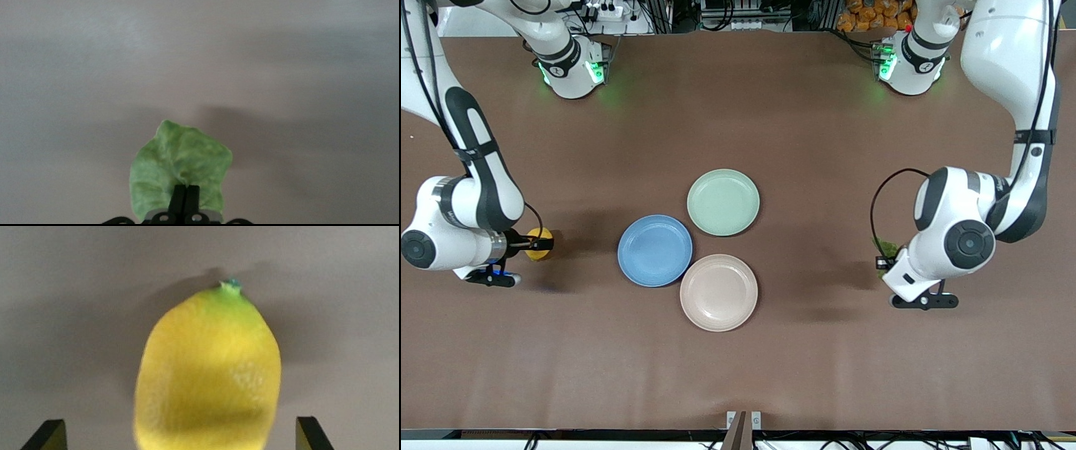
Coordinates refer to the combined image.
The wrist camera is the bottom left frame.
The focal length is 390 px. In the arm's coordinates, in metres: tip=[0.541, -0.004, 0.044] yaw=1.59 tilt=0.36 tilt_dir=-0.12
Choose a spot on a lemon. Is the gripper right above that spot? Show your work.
Lemon: at (209, 385)
Where the gripper would land: (182, 423)
Offset right in the picture ≈ 0.011 m
Offset up in the picture ≈ 0.026 m
Picture right, in the arm's axes = (cos(yaw), sin(yaw)) = (cos(1.59), sin(1.59)) = (-0.019, 1.000)
Picture up, in the arm's axes = (-sin(yaw), cos(yaw)) = (-1.000, -0.019)
Move = offset right × picture right + offset up × picture up = 0.011 × (-0.019, 1.000) + 0.026 × (-1.000, -0.019) = (-0.026, 0.011) m
Target = tip + move = (0.541, -0.004) + (-0.026, 0.011) = (0.515, 0.007) m
Distance to move = √((-0.026)² + 0.011²) = 0.028 m
Lined up (within 0.02 m)? 0.028 ≥ 0.02, so no
